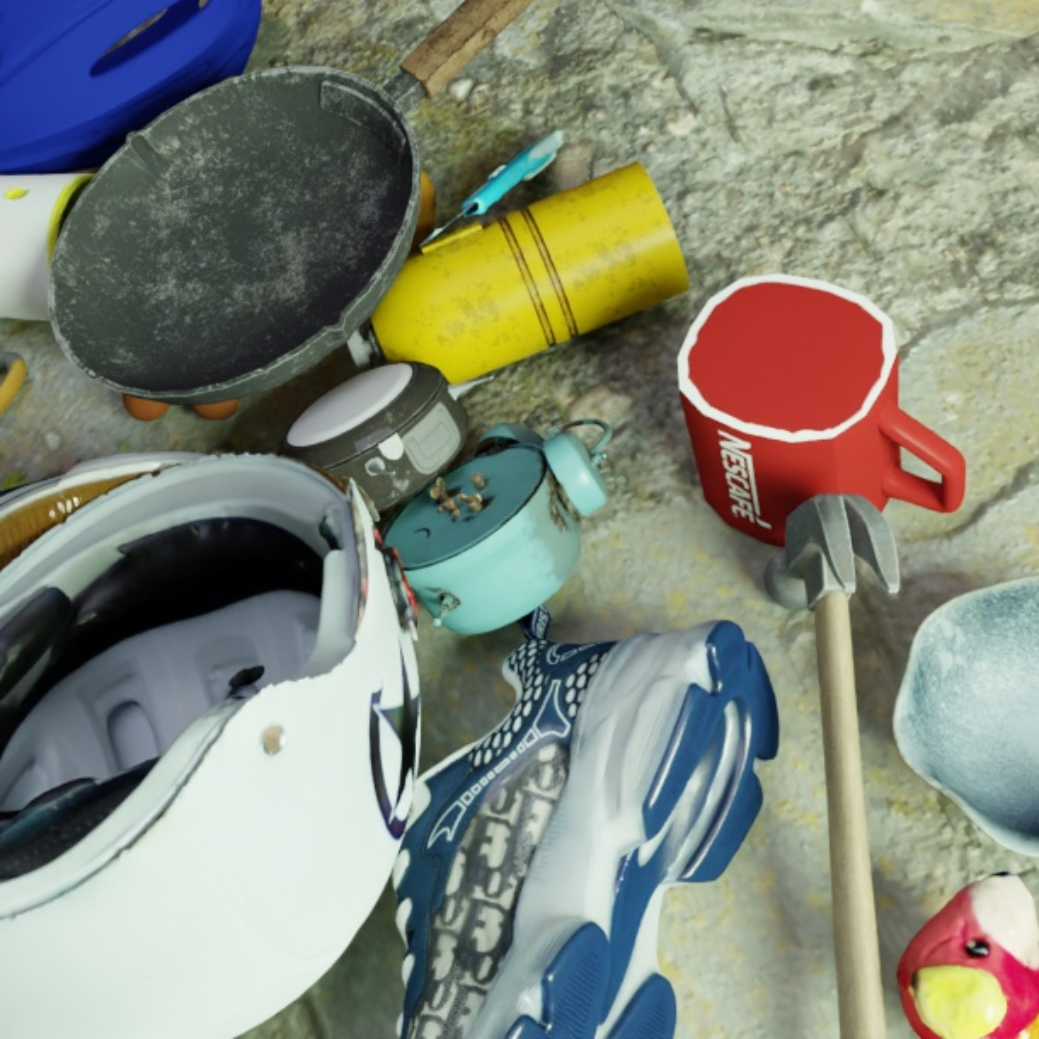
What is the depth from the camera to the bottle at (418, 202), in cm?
86.3
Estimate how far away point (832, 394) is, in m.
0.625
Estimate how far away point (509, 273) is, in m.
0.739
